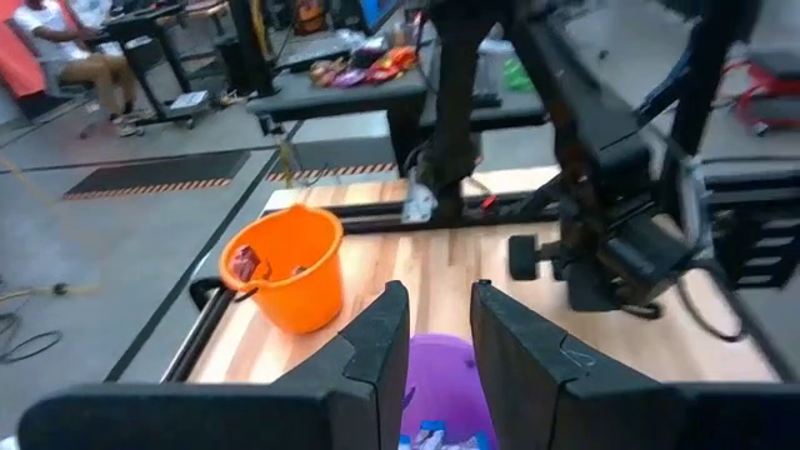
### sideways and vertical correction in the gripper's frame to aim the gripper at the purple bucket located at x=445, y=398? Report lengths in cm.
Go 3.4 centimeters to the right and 26.1 centimeters down.

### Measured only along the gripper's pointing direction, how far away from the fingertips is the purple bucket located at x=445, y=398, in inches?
Estimated 9.7 inches.

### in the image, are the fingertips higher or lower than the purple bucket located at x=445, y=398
In the image, the fingertips appear higher than the purple bucket located at x=445, y=398.

